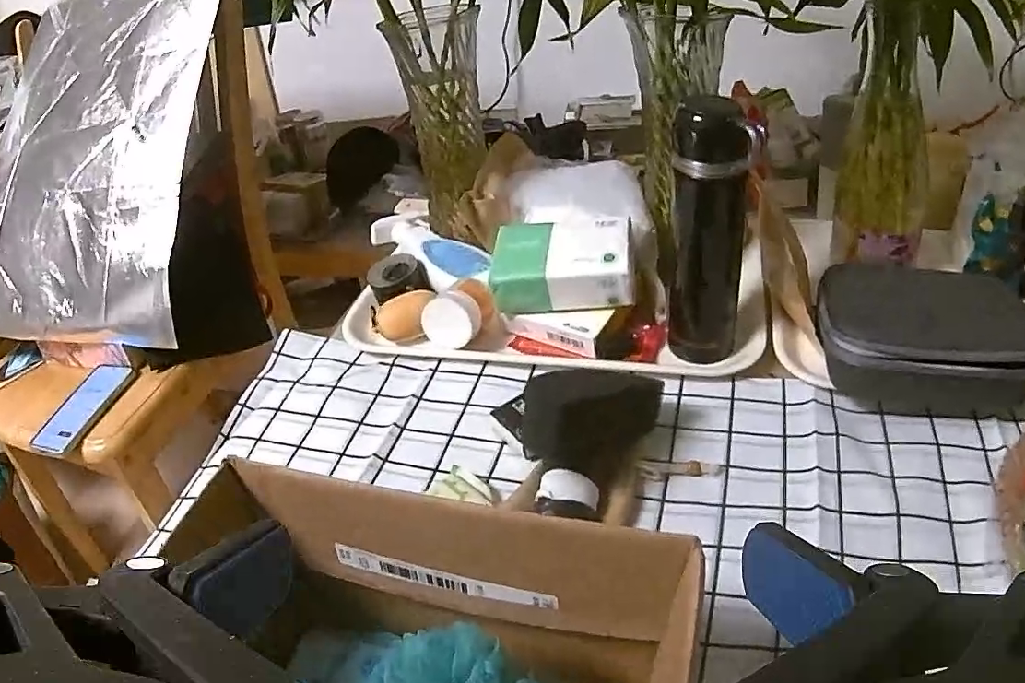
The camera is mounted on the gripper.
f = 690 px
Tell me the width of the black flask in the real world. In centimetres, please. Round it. 6
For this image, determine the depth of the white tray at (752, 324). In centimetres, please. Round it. 65
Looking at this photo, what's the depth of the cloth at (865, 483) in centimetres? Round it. 49
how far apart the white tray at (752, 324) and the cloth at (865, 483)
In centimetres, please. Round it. 21
